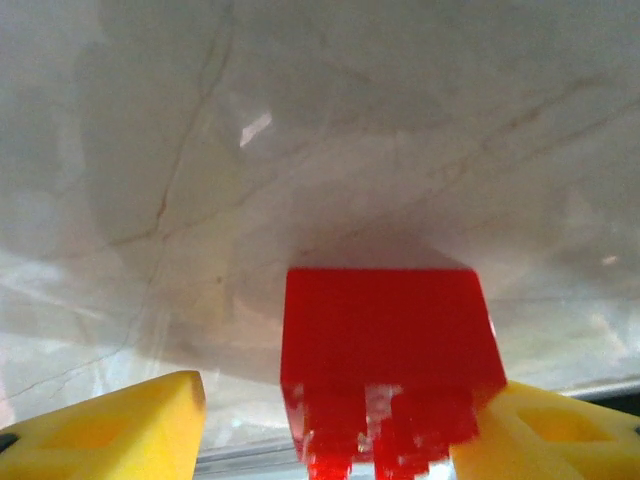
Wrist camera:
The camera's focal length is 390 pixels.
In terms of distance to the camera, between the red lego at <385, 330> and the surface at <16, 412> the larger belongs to the surface at <16, 412>.
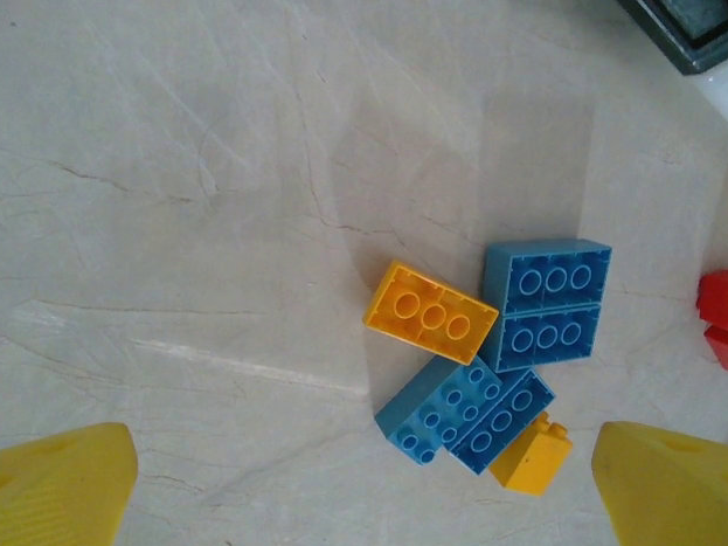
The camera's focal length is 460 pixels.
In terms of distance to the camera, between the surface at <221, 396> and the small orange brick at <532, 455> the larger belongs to the small orange brick at <532, 455>.
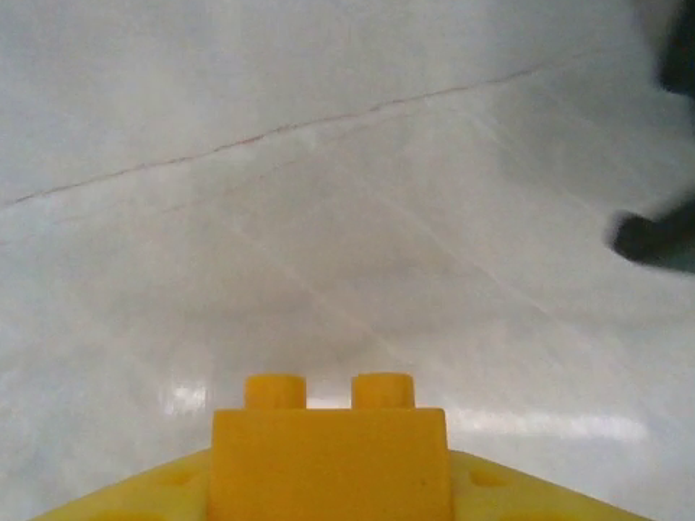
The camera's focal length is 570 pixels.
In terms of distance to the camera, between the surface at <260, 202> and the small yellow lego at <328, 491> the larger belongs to the surface at <260, 202>.
